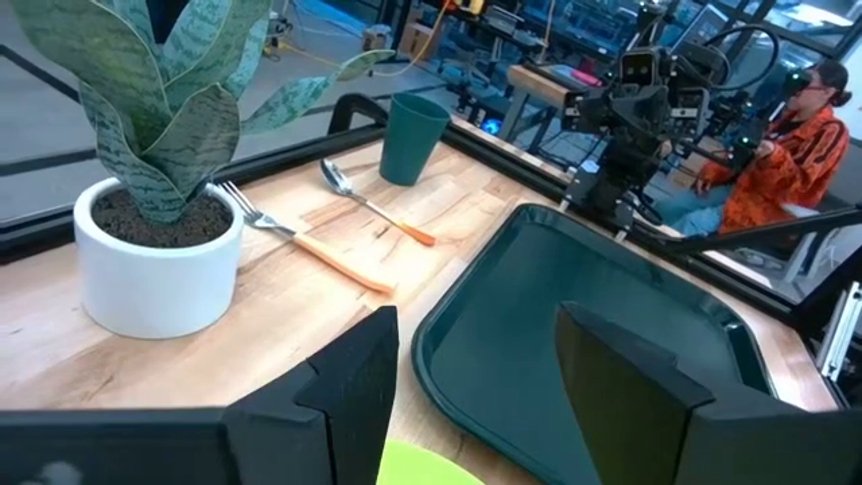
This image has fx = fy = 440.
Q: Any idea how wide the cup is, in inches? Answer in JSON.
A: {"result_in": 2.5}
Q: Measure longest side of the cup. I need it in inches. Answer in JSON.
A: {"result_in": 4.8}
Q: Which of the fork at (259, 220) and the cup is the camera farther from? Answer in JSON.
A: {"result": "cup"}
